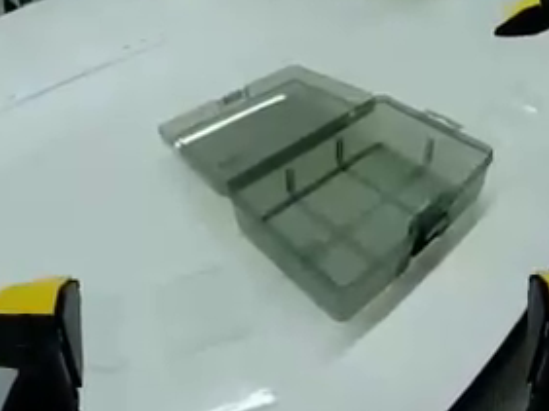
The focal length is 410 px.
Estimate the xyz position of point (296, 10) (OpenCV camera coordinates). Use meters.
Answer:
(0.035, -0.312, 0.607)

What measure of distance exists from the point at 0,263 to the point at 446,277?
34.0 cm

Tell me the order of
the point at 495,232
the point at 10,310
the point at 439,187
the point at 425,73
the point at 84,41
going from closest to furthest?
1. the point at 10,310
2. the point at 495,232
3. the point at 439,187
4. the point at 425,73
5. the point at 84,41

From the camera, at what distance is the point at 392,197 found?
0.310 meters

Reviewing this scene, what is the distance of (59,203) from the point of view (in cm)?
33.7

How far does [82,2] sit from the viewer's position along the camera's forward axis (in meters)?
0.788

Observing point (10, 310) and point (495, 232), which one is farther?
point (495, 232)

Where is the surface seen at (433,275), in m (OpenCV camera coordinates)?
(0.103, 0.051, 0.258)

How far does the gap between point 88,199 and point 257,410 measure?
0.755 feet

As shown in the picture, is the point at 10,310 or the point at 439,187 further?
the point at 439,187

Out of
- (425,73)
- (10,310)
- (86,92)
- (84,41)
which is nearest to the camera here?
(10,310)

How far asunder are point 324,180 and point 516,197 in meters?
0.160

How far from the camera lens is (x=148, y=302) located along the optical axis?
0.266m

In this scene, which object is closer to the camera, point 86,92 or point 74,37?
point 86,92

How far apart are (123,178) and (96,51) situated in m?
0.332

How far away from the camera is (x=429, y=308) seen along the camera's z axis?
0.242 meters

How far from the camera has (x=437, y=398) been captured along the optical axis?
201 millimetres

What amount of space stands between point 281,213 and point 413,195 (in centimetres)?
10.3

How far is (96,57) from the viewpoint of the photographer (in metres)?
0.552

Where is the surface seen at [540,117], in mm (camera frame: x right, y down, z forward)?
(276, -76, 356)

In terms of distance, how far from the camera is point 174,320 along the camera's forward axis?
25.5cm

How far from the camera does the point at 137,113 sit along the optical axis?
1.409 feet

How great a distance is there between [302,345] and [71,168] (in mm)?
278
